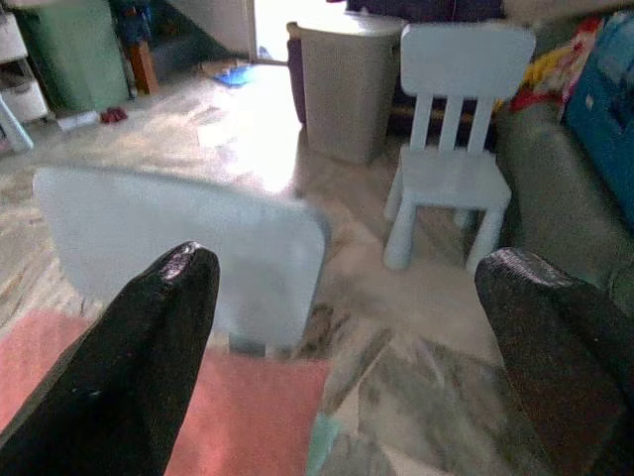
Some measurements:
Give me the depth of the spot at pixel [553, 398].
Answer:
7.3 cm or so.
At what distance from the camera does the spot at pixel [184, 268] appear?
Answer:
I'd say 8.5 cm.
What's the depth of the spot at pixel [160, 183] in this frame?
Answer:
The depth is 43.8 cm.
How far away from the viewer does the spot at pixel [458, 415] sit?
Answer:
The spot at pixel [458, 415] sits about 89.5 cm away.
which one is more distant the spot at pixel [267, 340] or the spot at pixel [417, 204]
Answer:
The more distant is the spot at pixel [417, 204].
How far is the spot at pixel [511, 296] from where the picture was taken?
Answer:
Close to 8.7 cm.
how far between the spot at pixel [458, 415] and the spot at pixel [267, 340]
Answer:
Roughly 61.0 cm in a straight line.
